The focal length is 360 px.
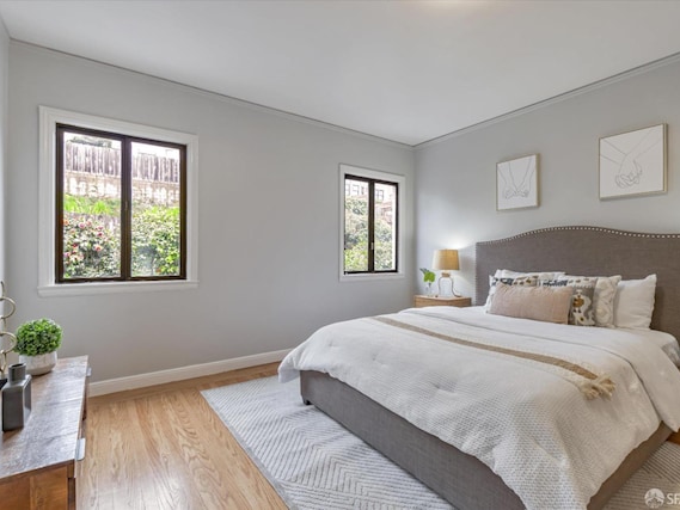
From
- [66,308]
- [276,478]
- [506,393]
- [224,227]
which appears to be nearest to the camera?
[506,393]

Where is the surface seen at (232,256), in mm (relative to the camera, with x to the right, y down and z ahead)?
(-1054, 11, 3527)

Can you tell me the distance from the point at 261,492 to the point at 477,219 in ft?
11.6

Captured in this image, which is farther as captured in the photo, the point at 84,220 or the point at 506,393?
the point at 84,220

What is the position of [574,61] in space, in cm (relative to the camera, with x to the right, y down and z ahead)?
(183, -151, 278)

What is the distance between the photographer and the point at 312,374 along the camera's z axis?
2.63 meters

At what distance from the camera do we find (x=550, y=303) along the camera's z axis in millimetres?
2680

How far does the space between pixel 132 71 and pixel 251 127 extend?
108 cm

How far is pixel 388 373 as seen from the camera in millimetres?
1954

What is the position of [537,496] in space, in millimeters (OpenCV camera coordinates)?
(680, 832, 1232)

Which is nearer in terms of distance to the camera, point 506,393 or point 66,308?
point 506,393

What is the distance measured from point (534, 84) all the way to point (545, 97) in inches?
14.1

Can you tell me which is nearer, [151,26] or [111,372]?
[151,26]

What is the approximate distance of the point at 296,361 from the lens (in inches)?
103

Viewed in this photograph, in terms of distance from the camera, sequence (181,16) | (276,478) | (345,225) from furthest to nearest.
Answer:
1. (345,225)
2. (181,16)
3. (276,478)

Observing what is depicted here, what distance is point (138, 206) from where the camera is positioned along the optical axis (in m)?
3.13

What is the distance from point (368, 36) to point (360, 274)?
106 inches

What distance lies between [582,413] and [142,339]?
3134mm

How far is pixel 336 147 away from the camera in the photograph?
4.28 meters

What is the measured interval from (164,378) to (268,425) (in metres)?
1.32

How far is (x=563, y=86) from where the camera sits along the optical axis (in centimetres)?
320

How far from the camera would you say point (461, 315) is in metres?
2.91

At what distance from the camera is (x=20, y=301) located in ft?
8.65
